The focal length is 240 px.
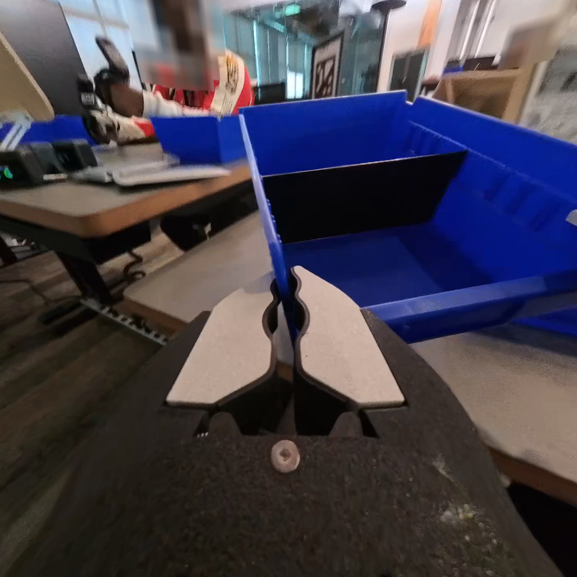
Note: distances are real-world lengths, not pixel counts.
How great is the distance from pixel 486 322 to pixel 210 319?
0.159 metres

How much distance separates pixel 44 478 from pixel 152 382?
3.918ft

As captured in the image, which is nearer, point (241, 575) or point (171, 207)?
point (241, 575)

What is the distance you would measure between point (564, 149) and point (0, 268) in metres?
2.862

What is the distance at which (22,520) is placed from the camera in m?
0.703

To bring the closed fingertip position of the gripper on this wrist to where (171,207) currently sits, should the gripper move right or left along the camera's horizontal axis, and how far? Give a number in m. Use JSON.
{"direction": "left", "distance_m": 0.210}

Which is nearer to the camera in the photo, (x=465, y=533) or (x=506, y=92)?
(x=465, y=533)

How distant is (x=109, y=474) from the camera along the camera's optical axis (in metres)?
0.050

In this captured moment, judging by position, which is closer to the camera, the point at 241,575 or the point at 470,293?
the point at 241,575

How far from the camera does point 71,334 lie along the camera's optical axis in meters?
1.296

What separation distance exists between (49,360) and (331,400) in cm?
162.8

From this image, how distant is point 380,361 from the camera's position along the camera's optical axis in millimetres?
74

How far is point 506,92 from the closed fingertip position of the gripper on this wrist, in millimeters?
1891

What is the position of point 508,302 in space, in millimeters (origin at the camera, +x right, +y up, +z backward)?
(116, -7, -128)

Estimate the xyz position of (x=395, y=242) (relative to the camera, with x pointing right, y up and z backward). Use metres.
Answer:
(0.112, 0.048, -0.252)

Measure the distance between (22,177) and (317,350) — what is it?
668 mm

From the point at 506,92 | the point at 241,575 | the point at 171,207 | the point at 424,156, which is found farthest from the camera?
the point at 506,92

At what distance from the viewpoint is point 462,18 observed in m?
3.900

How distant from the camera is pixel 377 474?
47mm

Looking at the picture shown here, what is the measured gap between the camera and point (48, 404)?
986 millimetres

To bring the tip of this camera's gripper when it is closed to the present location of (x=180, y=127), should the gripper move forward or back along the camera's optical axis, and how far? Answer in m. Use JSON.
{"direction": "forward", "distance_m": 0.459}

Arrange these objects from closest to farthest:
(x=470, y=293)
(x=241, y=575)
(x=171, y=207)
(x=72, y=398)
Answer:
(x=241, y=575) → (x=470, y=293) → (x=171, y=207) → (x=72, y=398)

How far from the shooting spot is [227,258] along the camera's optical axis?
435mm

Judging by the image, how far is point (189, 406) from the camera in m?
0.062

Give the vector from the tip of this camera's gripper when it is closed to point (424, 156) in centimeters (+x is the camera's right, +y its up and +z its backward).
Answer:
(12.2, 10.8, -7.2)

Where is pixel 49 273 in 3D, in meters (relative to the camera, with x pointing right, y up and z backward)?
(-1.763, 0.112, -1.787)

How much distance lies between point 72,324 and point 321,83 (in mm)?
1826
